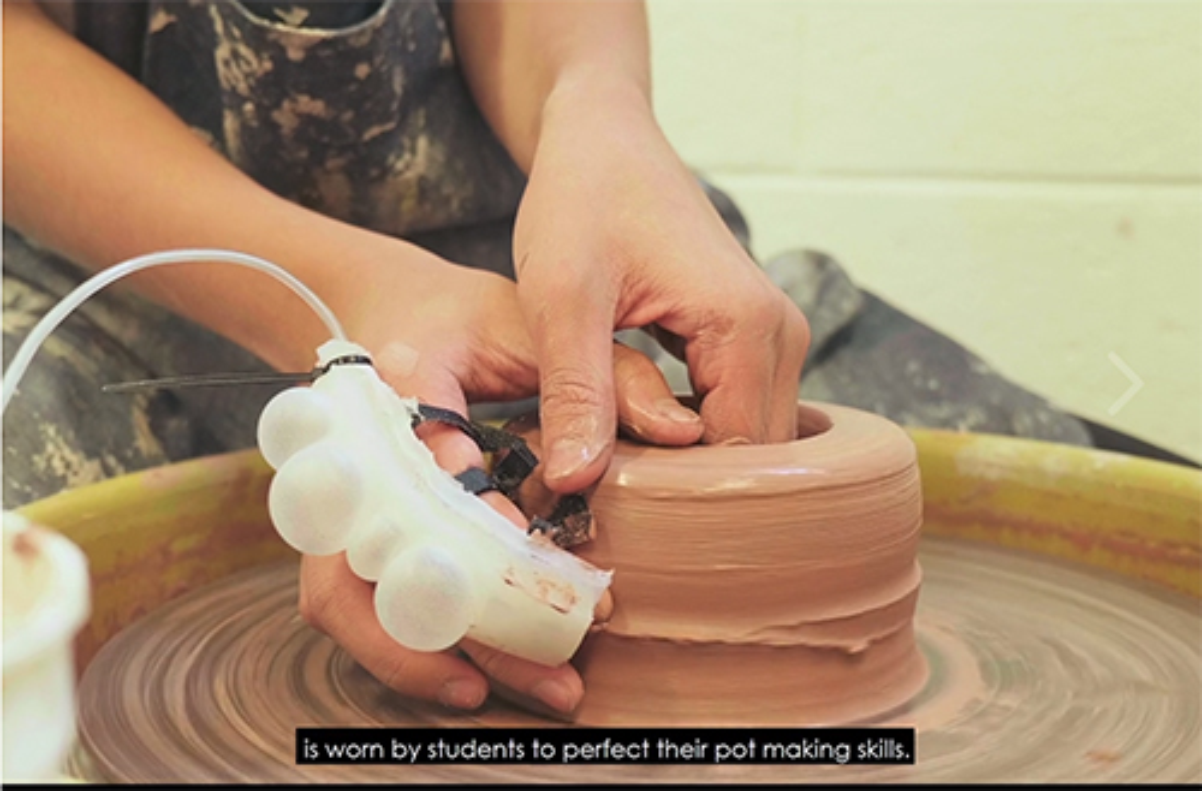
nearer the camera? the white plastic sensor at (414, 522) or the surface at (989, 486)
A. the white plastic sensor at (414, 522)
B. the surface at (989, 486)
Answer: A
Verify: the surface at (361, 131) has smaller depth from the camera than the clay cylinder.
A. No
B. Yes
Answer: A
Distance of the surface at (10, 554) from the lens?
A. 108.0 centimetres
B. 49.0 centimetres
C. 72.8 centimetres
Answer: C
How far does the camera sit from the surface at (513, 628)?
A. 74.2 centimetres
B. 37.2 centimetres
C. 104.8 centimetres
D. 52.5 centimetres
Answer: A
